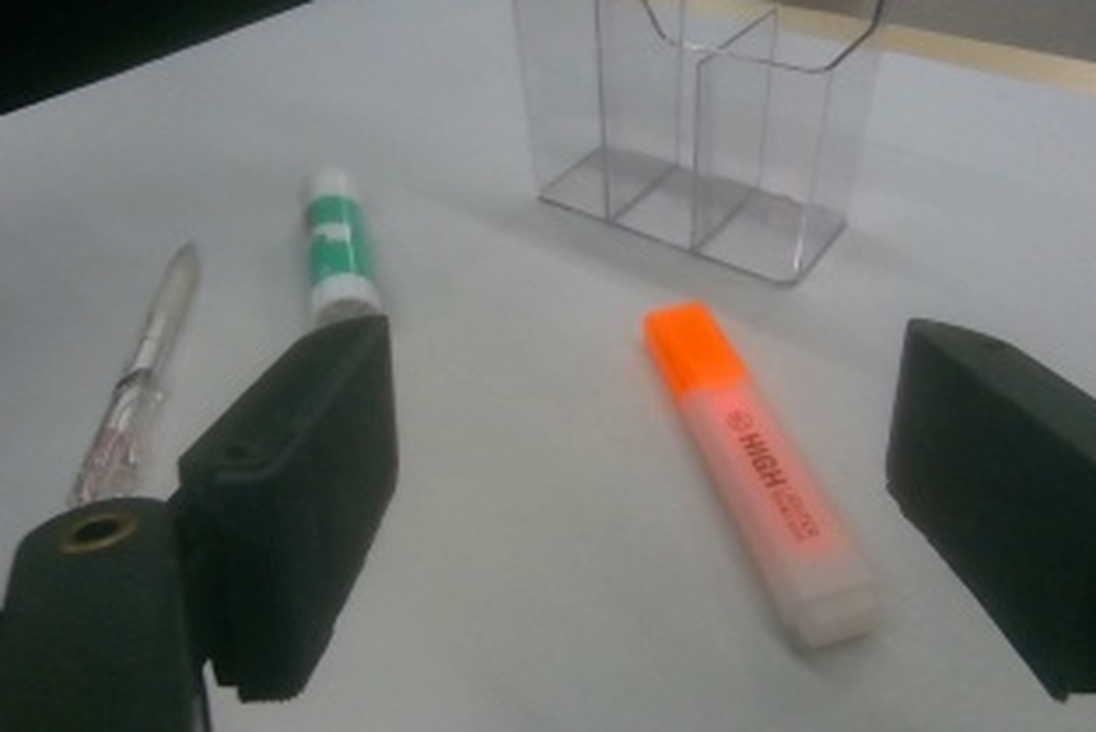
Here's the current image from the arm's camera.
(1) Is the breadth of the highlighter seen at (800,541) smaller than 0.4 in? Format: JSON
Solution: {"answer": false}
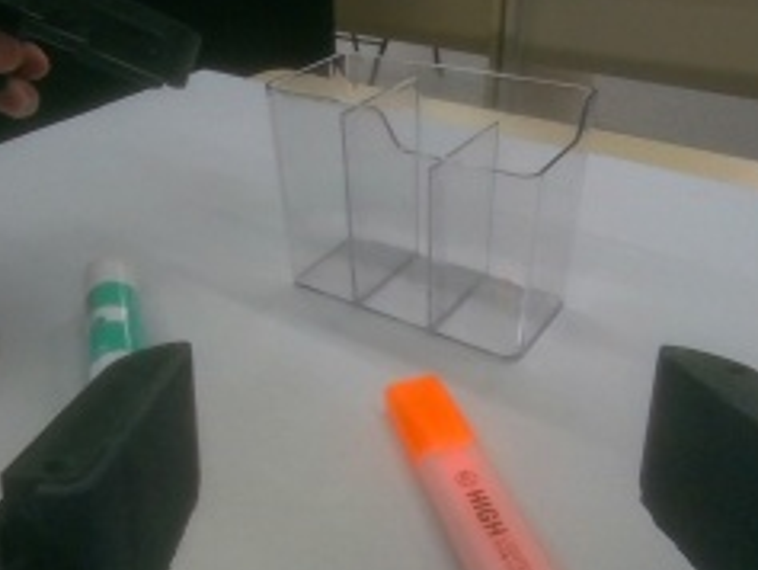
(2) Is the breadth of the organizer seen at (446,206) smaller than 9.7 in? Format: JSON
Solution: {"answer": true}
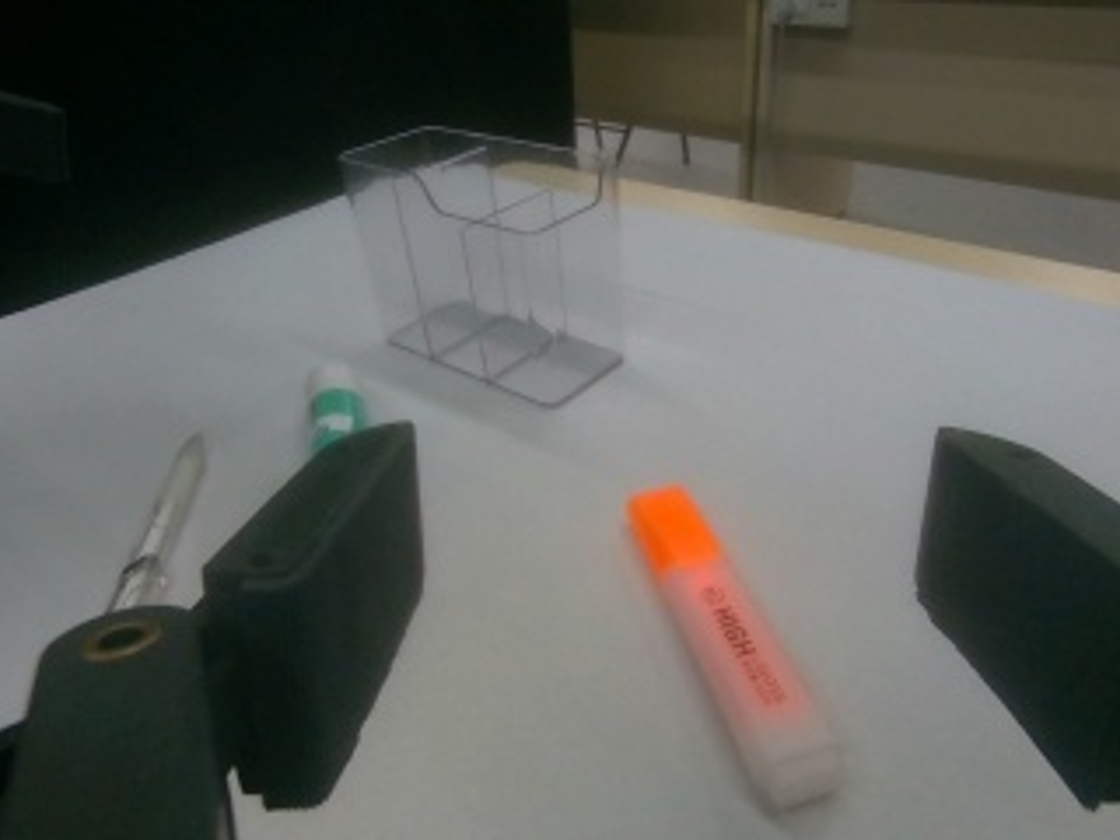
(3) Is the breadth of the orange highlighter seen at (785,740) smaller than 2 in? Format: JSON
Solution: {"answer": true}
